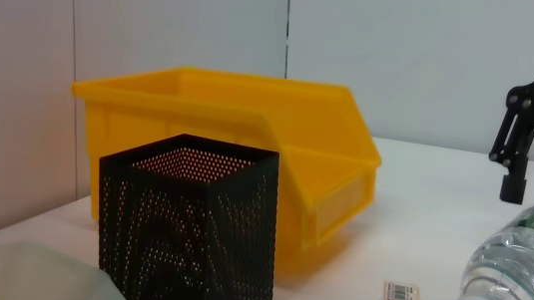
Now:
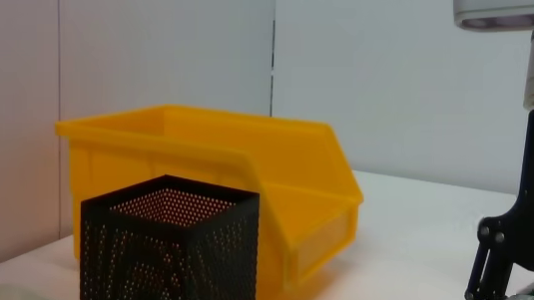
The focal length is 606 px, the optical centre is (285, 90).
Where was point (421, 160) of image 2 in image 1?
[438, 127]
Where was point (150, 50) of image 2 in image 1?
[165, 12]
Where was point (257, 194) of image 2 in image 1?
[276, 153]
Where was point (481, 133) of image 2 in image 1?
[500, 99]
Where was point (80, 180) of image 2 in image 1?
[97, 141]
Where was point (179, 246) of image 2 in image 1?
[199, 202]
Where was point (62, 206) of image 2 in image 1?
[79, 167]
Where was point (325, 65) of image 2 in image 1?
[342, 30]
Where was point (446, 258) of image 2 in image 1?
[464, 222]
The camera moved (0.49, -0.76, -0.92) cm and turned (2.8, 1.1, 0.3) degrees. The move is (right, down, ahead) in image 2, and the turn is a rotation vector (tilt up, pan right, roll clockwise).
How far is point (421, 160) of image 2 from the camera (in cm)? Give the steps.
Match in image 1: (438, 127)
Lens distortion: small
Corrected for the turn = (438, 127) rotated by (-2.8, -1.1, -0.3) degrees = (427, 156)
Shift in x = 427 - 421 = 6 px, too small to triangulate
Depth by eye ≈ 85.2 cm
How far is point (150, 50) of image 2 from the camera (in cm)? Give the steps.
Match in image 1: (165, 12)
Lens distortion: small
Corrected for the turn = (165, 12) rotated by (-2.8, -1.1, -0.3) degrees = (153, 42)
Shift in y = 42 - 50 = -8 px, too small to triangulate
Depth by eye ≈ 67.6 cm
